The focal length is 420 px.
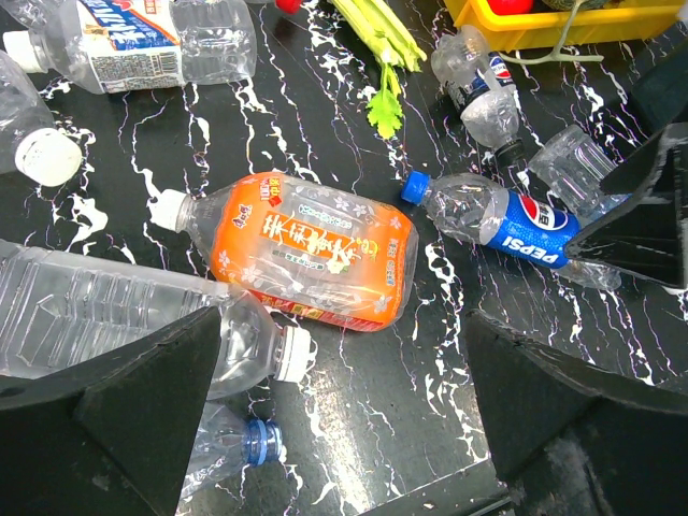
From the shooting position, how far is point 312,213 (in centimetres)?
31.4

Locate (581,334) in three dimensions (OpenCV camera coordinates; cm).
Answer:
(24.4, 7.5, 43.0)

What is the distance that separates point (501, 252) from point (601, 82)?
322 millimetres

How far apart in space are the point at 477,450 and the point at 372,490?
101 mm

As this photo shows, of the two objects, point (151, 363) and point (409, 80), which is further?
point (409, 80)

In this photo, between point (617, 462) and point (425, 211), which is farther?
point (425, 211)

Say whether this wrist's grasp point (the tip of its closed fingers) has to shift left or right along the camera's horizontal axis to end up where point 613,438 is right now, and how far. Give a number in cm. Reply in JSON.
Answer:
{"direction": "right", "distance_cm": 4.4}

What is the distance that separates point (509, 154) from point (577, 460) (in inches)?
16.34

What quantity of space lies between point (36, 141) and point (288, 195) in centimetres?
18.4

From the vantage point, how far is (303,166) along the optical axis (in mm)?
411

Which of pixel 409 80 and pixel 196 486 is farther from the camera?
pixel 409 80

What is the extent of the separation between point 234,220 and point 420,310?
0.193 metres

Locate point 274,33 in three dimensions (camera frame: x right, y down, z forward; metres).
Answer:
(-0.077, -0.248, 0.452)

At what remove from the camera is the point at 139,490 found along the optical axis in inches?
3.61

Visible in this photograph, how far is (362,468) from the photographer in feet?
1.114

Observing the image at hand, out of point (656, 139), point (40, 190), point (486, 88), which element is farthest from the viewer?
point (486, 88)

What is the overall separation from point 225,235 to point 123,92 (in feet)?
0.680

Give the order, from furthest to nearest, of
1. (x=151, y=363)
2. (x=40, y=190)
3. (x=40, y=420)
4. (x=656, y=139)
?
(x=40, y=190), (x=656, y=139), (x=151, y=363), (x=40, y=420)

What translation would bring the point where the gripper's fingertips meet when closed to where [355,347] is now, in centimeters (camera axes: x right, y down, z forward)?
(1.1, 5.6, 21.9)

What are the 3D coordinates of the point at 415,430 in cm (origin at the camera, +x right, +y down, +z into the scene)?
(6.0, 14.5, 35.9)

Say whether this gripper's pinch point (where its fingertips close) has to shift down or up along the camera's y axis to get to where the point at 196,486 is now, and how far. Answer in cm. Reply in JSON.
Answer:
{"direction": "down", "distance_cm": 12.6}

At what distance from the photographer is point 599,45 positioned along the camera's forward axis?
583 mm

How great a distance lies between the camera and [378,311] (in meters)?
0.310

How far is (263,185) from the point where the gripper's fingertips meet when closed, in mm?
187

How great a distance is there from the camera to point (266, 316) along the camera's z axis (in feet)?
0.993

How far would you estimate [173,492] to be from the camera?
0.110 m

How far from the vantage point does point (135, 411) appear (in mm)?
90
